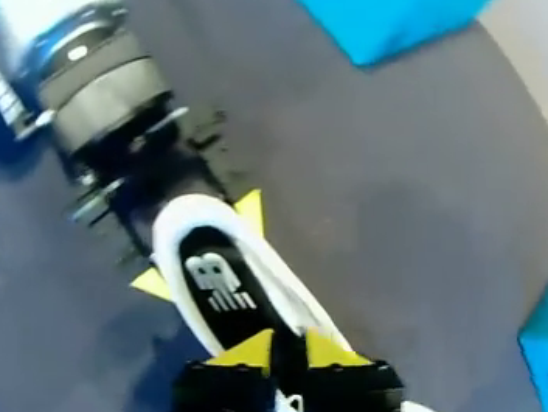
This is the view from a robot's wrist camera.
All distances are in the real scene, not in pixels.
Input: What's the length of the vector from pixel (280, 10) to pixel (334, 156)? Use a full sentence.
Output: The vector from pixel (280, 10) to pixel (334, 156) has a length of 19.9 cm.
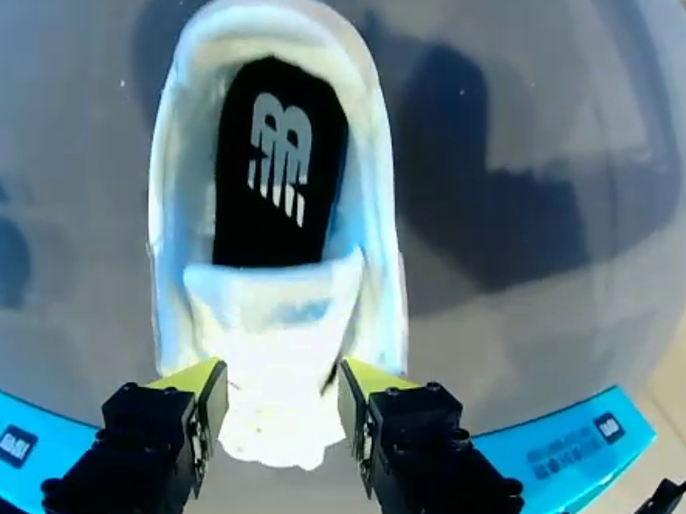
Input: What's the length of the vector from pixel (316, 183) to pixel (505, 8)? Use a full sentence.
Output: The vector from pixel (316, 183) to pixel (505, 8) has a length of 19.0 cm.
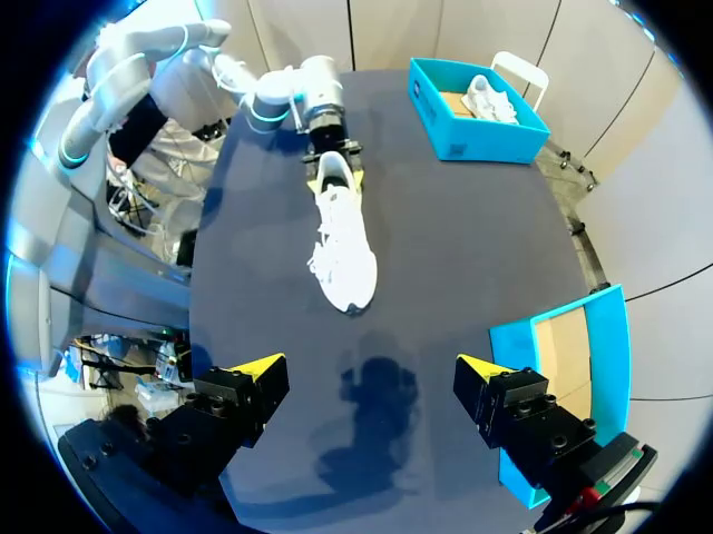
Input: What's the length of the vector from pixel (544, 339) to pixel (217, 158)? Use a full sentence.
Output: The vector from pixel (544, 339) to pixel (217, 158) has a length of 101.3 cm.
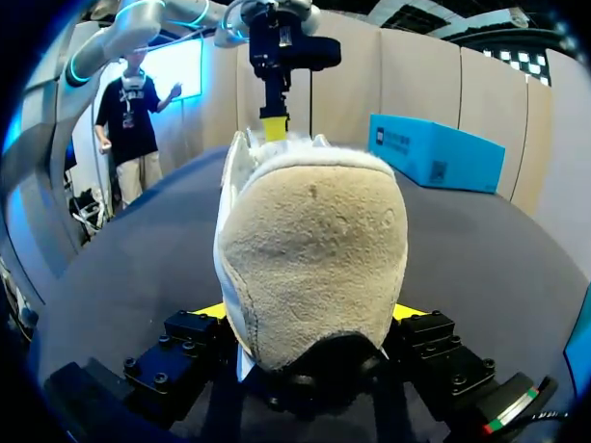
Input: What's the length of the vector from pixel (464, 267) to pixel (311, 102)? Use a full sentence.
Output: The vector from pixel (464, 267) to pixel (311, 102) has a length of 160.8 cm.
